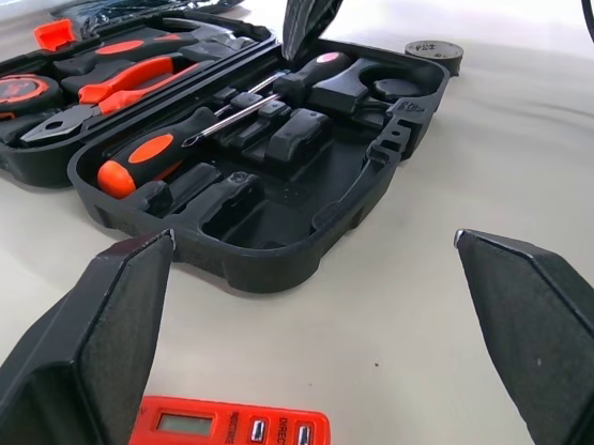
Pixel x=80, y=93 and the screwdriver at x=202, y=134: distance? A rough figure will do. Answer: approx. 10 cm
How far is pixel x=117, y=388 from me, looking through this camera? A rough figure will do. Answer: approx. 7 cm
Estimate the camera's range to the screwdriver at x=202, y=134. A rough figure will do. Answer: approx. 25 cm
